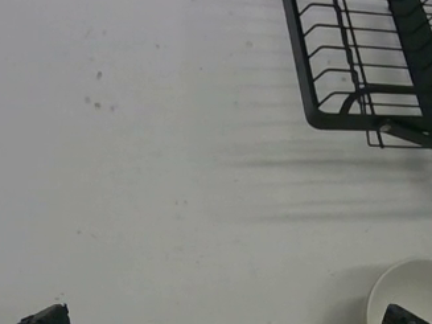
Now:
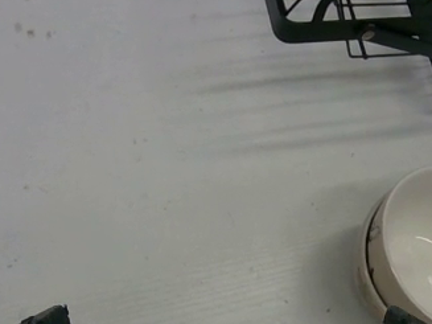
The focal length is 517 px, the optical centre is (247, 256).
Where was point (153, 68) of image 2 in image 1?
[198, 142]
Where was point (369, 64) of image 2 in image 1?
[385, 153]
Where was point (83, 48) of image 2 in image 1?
[140, 121]
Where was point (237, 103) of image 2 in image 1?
[267, 178]
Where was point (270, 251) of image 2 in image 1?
[287, 308]
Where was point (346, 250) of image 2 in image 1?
[357, 314]
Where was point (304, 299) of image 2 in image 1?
out of view
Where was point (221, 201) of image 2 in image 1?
[247, 260]
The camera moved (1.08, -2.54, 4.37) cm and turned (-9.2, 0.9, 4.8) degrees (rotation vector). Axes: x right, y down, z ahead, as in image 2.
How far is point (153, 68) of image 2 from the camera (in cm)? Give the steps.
Match in image 1: (198, 142)
Lens distortion: small
Without the rotation = (198, 142) rotated by (9.2, -0.9, -4.8) degrees = (174, 56)
Disparity in x = 174 - 153 = 21 px
Pixels from centre = 174 - 247 = -73 px
Depth = (focal length * move right - pixels from centre * move ahead) / disparity = (517 * 1.08 - (-73) * 4.37) / 21 = (558.36 - (-319.01)) / 21 = 877.37 / 21 = 41.8 cm
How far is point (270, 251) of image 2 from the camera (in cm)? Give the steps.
Match in image 1: (287, 308)
Lens distortion: small
Without the rotation = (287, 308) rotated by (9.2, -0.9, -4.8) degrees = (279, 222)
Disparity in y = 222 - 251 = -29 px
Pixels from centre = 222 - 256 = -34 px
Depth = (focal length * move down - pixels from centre * move ahead) / disparity = (517 * (-2.54) - (-34) * 4.37) / (-29) = (-1313.18 - (-148.58)) / (-29) = -1164.6 / (-29) = 40.2 cm
